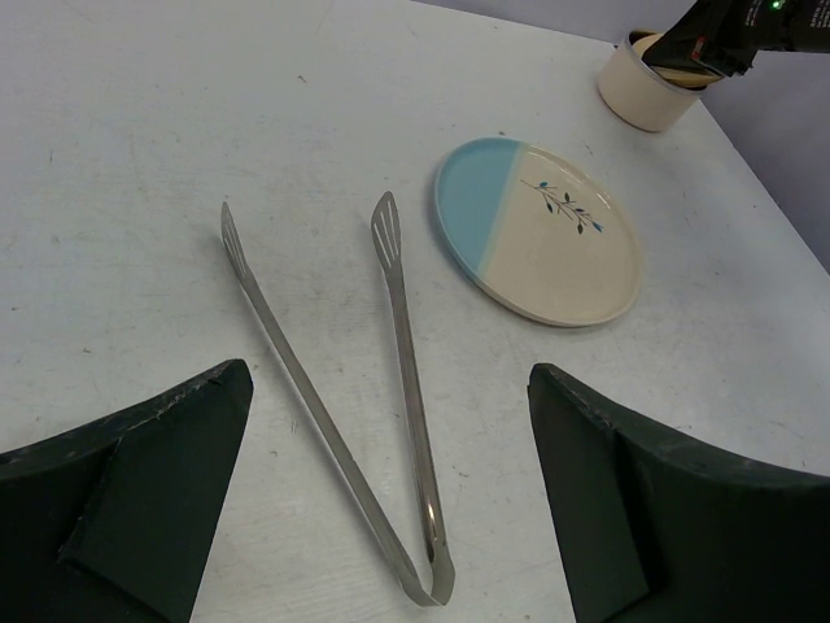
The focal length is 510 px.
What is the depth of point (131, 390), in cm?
28.8
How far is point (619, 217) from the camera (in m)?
0.502
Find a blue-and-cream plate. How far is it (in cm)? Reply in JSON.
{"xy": [534, 232], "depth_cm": 45.5}
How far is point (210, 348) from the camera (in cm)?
31.5
